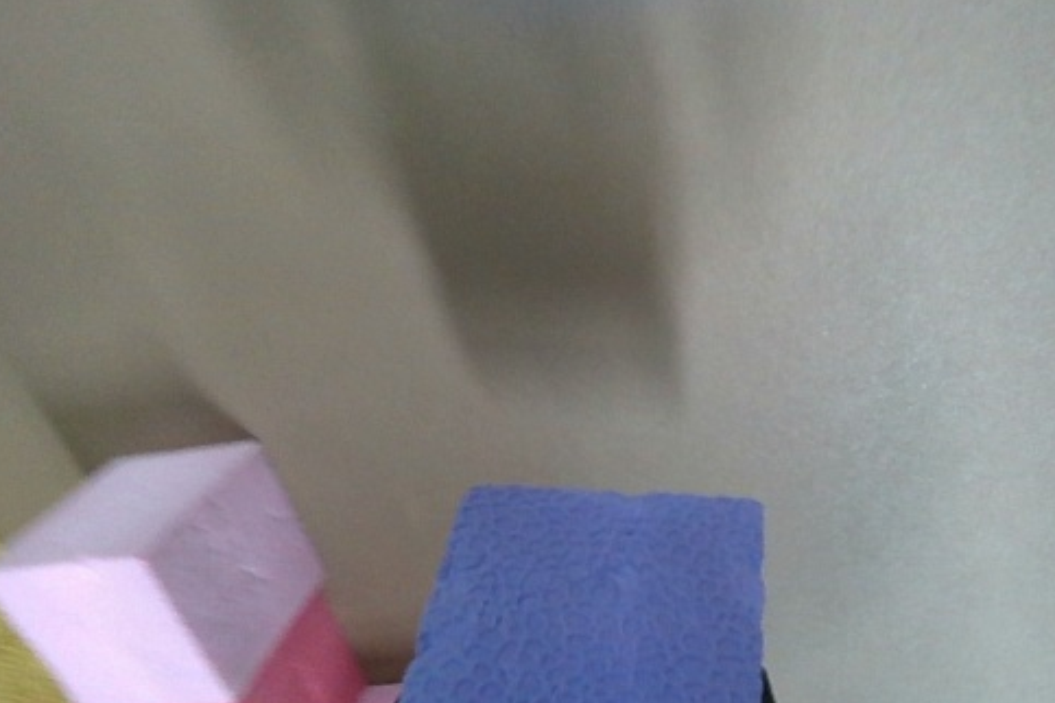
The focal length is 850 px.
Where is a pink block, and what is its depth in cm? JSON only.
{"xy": [153, 590], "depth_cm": 24.1}
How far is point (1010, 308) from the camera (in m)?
0.23
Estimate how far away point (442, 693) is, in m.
0.12
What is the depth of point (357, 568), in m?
0.31
